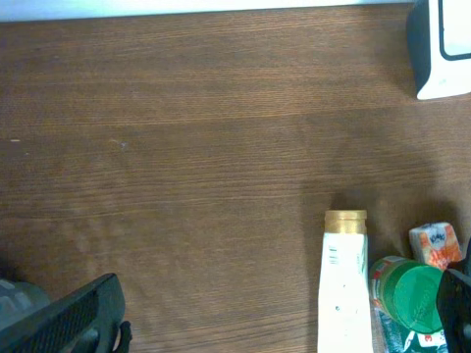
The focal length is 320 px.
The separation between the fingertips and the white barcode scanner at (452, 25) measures 38 centimetres.
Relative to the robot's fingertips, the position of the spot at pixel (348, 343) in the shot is lower.
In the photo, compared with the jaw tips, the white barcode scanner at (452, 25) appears higher.
